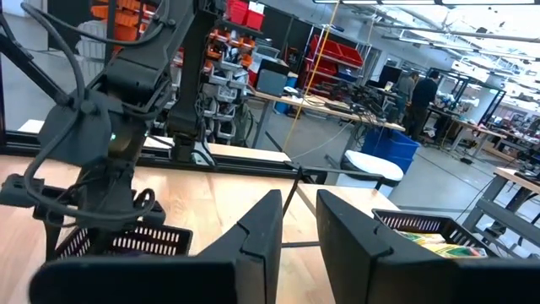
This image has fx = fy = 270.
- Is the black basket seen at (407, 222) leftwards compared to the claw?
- Nope.
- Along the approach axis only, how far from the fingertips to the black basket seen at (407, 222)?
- Around 9.5 inches to go.
